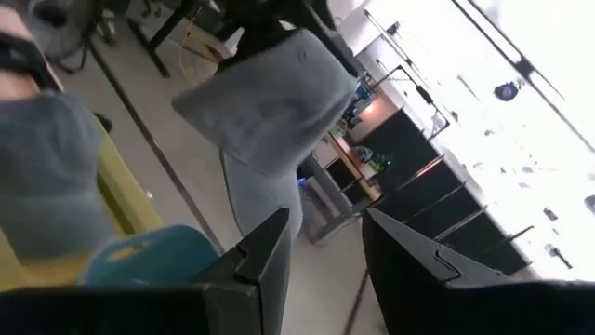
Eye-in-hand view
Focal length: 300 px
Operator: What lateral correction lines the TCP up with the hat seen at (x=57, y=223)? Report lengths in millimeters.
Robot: left: 294
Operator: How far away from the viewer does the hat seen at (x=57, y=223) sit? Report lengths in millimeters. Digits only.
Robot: 342
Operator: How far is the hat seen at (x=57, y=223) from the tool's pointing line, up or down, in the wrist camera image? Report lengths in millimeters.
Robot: down: 124
